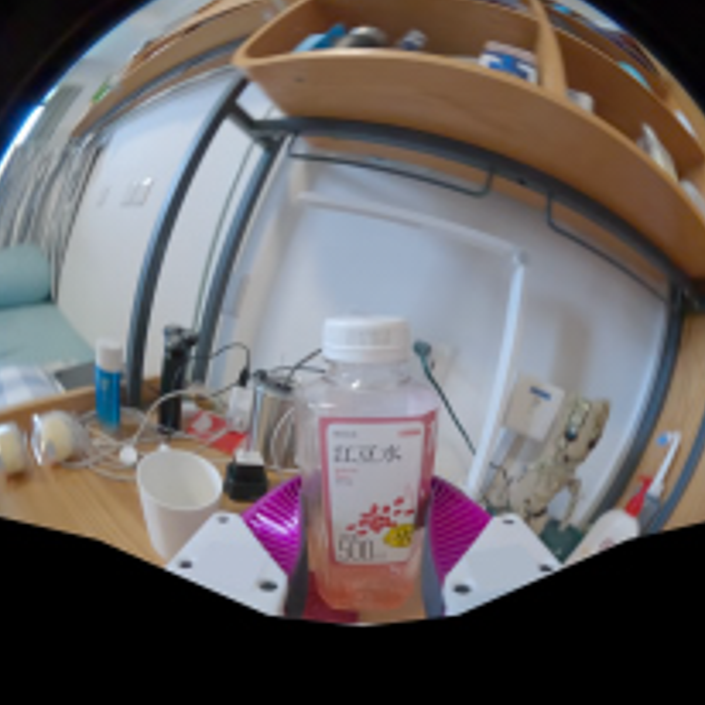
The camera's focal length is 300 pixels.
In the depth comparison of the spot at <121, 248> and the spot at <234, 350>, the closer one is the spot at <234, 350>.
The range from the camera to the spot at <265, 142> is 16.3 inches.
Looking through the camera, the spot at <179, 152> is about 22.3 inches away.
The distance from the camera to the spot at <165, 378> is 13.4 inches.
